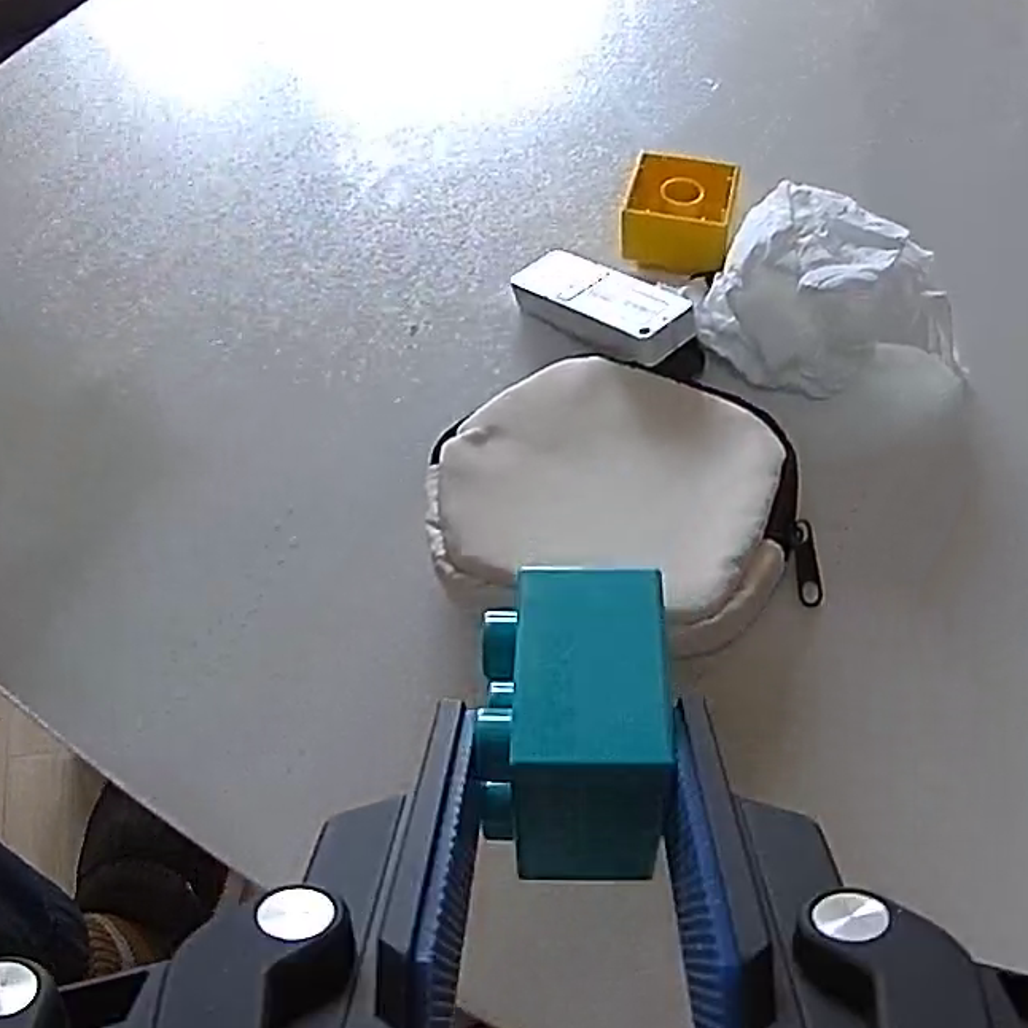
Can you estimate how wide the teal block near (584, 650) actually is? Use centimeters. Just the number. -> 1.9
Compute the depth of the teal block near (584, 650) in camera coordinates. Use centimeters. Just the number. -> 11.9
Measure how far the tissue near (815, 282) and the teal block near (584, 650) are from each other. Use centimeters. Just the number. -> 15.5
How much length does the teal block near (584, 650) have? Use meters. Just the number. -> 0.041
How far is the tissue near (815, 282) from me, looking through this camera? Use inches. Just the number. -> 9.5
